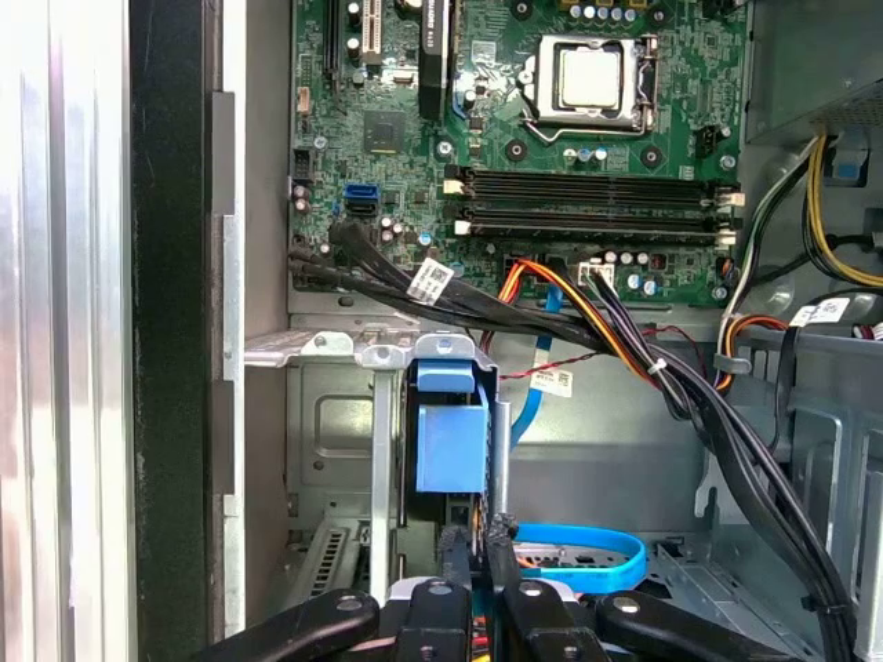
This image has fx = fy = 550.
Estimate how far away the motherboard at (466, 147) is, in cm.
30.2
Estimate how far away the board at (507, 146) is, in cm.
30.2
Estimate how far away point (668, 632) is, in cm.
9.6
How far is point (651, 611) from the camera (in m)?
0.102
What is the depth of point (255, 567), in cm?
23.9
